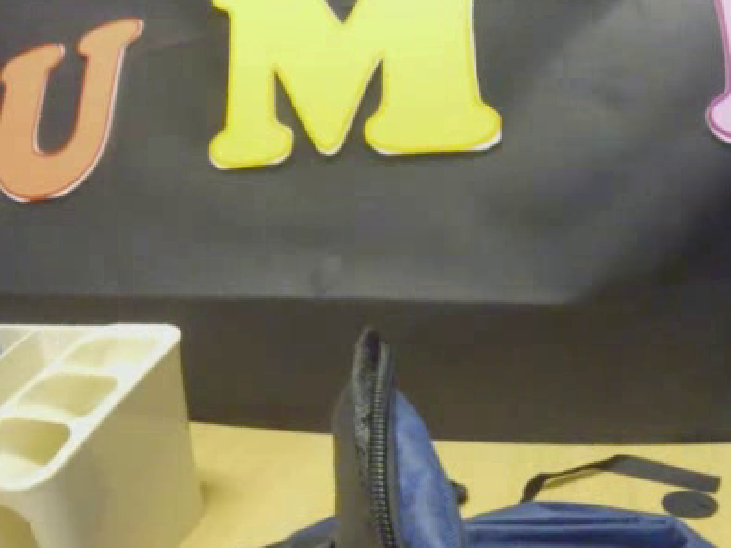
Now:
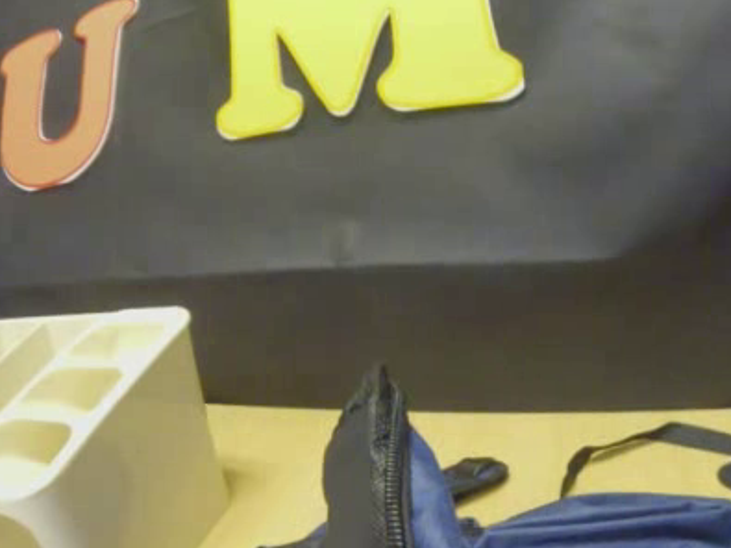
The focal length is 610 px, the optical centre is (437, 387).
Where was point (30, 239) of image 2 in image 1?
[17, 249]
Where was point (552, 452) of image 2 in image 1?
[509, 477]
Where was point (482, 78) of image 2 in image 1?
[462, 128]
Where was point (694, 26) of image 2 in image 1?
[662, 86]
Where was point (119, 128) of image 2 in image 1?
[114, 148]
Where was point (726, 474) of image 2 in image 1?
[669, 502]
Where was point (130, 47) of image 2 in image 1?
[130, 69]
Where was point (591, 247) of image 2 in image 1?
[552, 289]
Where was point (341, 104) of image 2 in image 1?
[329, 143]
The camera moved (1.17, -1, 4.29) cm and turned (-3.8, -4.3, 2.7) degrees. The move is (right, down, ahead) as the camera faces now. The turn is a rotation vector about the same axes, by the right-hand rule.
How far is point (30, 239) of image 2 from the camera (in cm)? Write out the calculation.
Match in image 1: (17, 249)
Lens distortion: too large to triangulate
Estimated depth: about 75.5 cm
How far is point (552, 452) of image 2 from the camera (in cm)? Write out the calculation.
Match in image 1: (509, 477)
Lens distortion: too large to triangulate
Estimated depth: about 58.0 cm
